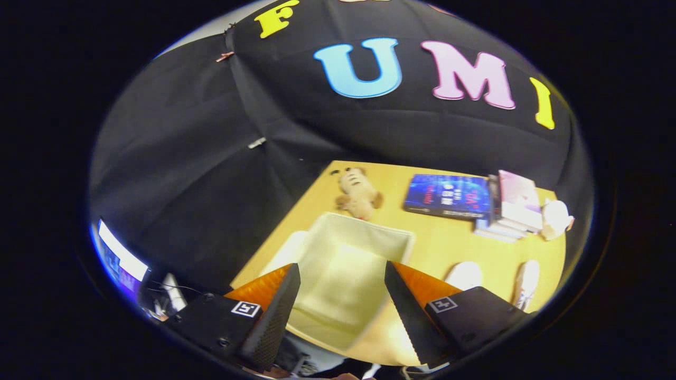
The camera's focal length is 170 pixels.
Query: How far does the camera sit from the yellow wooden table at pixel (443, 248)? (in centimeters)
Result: The yellow wooden table at pixel (443, 248) sits about 38.0 cm away.
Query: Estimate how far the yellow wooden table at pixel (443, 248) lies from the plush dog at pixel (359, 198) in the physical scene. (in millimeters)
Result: Around 300 mm, point to point.
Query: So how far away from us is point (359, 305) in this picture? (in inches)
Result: 12.6 in or so.
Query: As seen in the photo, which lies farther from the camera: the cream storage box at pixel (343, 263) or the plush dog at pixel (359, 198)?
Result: The plush dog, I'd say.
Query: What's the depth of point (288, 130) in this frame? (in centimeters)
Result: 87.8 cm or so.
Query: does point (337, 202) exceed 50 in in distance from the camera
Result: no
